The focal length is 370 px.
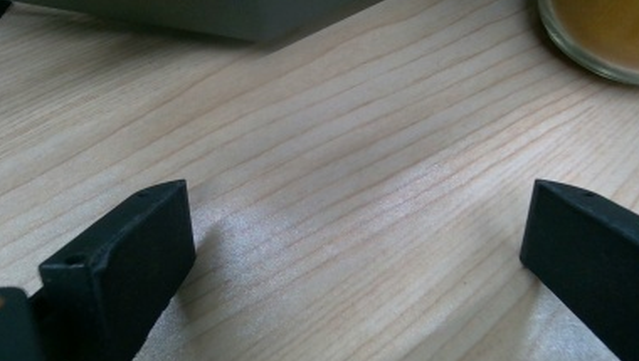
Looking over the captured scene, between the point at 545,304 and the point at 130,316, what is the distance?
0.091 m

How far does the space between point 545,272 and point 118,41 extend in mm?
151

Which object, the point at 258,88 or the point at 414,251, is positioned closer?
the point at 414,251

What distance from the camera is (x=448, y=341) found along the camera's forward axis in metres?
0.085

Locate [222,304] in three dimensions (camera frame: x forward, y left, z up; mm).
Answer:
(89, 24, -30)

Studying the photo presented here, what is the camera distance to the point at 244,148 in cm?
11.0

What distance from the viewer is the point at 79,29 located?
13.5 centimetres

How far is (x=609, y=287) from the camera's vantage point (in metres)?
0.065

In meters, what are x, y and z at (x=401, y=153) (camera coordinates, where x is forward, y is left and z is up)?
(0.108, -0.024, 0.008)

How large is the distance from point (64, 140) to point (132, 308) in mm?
76

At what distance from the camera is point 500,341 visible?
85 millimetres

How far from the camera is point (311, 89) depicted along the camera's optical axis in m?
0.120

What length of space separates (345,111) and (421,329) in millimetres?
66

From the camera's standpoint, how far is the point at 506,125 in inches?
4.44

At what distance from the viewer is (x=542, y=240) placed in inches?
3.14

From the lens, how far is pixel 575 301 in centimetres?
7.3

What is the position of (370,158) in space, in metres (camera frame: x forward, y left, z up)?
(0.108, -0.015, 0.006)

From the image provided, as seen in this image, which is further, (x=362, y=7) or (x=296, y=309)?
(x=362, y=7)

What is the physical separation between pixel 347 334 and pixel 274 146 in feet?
0.183

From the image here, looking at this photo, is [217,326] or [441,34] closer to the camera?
[217,326]

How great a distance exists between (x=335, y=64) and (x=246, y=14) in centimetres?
3.4
